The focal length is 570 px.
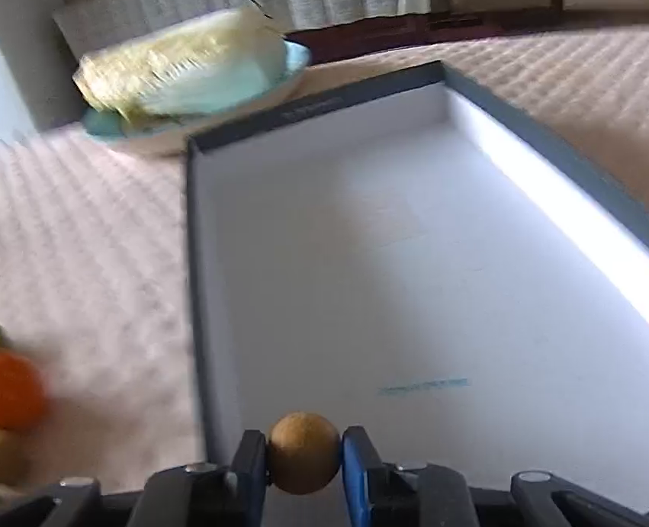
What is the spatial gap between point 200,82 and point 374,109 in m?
0.154

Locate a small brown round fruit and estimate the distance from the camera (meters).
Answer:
[304,464], 0.128 meters

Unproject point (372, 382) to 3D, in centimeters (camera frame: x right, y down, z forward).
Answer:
(1.8, 4.4, 20.8)

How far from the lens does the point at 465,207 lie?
11.11 inches

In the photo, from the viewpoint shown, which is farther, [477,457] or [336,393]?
[336,393]

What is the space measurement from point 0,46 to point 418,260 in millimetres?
1762

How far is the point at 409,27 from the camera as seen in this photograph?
1.645 meters

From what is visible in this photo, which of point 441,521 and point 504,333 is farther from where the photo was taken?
point 504,333

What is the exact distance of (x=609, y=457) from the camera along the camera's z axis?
0.159m

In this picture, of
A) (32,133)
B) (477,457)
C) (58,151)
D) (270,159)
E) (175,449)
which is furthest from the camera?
(32,133)

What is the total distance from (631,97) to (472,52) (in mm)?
163

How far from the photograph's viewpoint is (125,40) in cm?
170.4

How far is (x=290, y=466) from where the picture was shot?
0.128 meters

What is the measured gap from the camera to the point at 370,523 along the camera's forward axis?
92 millimetres

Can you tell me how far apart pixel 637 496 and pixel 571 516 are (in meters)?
0.095

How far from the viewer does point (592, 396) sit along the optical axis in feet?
0.588

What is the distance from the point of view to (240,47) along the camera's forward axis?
40.7cm

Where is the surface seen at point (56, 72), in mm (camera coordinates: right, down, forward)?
(-949, -706, 1794)

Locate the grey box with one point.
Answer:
(451, 264)
